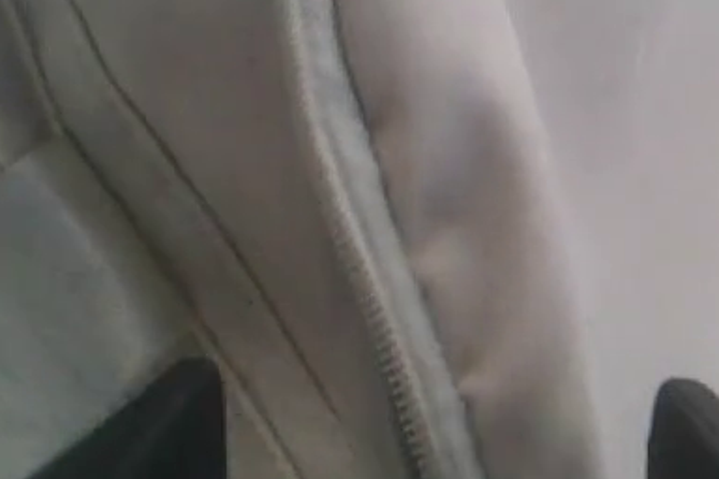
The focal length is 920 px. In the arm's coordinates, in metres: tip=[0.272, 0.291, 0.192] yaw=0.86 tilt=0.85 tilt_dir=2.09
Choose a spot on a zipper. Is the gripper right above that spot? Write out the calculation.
Zipper: pixel (371, 289)
Where the gripper would land: (439, 441)
Error right in the image ≈ -0.011 m
Error up in the image ≈ 0.019 m
Image right, in the arm's axes = (cos(yaw), sin(yaw)) = (cos(0.86), sin(0.86)) = (0.652, 0.758)
Image up, in the arm's axes = (-sin(yaw), cos(yaw)) = (-0.758, 0.652)
Move = error right · image right + error up · image up = -0.011 · (0.652, 0.758) + 0.019 · (-0.758, 0.652) = (-0.022, 0.004) m
New position = tip + move = (0.272, 0.291) + (-0.022, 0.004) = (0.250, 0.295) m
Distance to move = √((-0.022)² + 0.004²) = 0.022 m
Lined up (within 0.02 m)? 0.022 ≥ 0.02, so no
